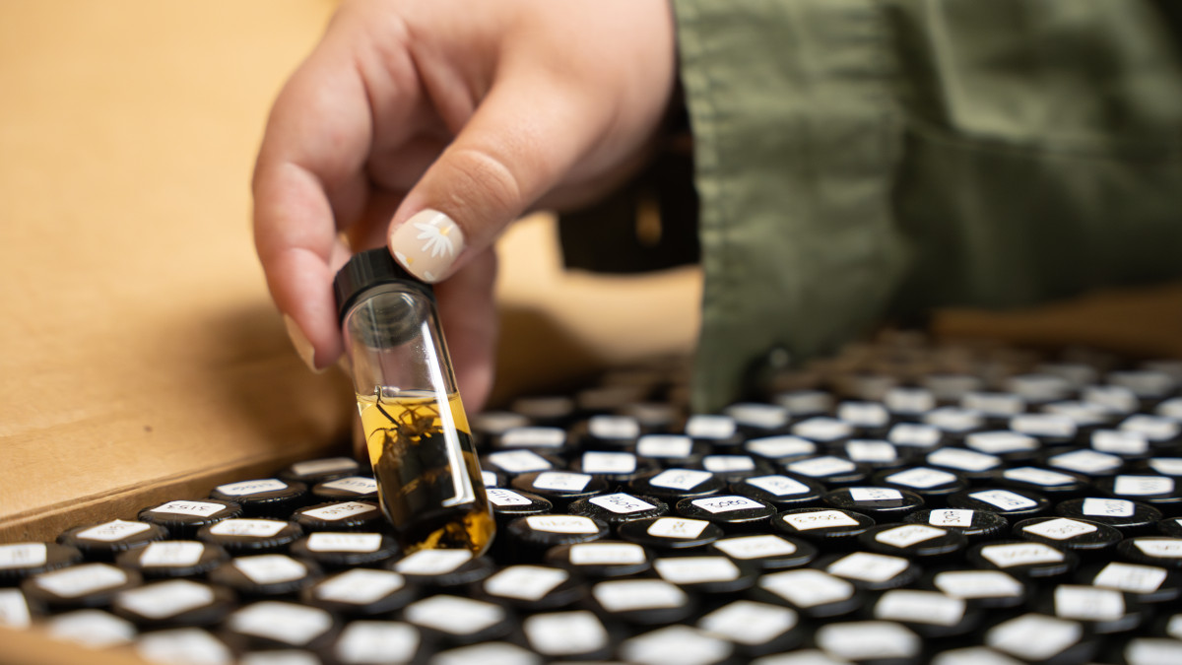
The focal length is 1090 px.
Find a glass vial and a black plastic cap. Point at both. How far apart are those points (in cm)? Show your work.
Glass vial: pixel (412, 408), depth ≈ 19.2 cm
Black plastic cap: pixel (370, 277), depth ≈ 20.1 cm
Difference across the image ≈ 2.5 cm
Depth difference = 20.1 - 19.2 = 0.9 cm
Straight-line distance = sqrt(difference across the image^2 + depth difference^2) = sqrt(2.5^2 + 0.9^2) = 2.7 cm
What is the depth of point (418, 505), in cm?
17.4
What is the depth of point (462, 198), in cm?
20.9
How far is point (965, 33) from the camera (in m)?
0.281
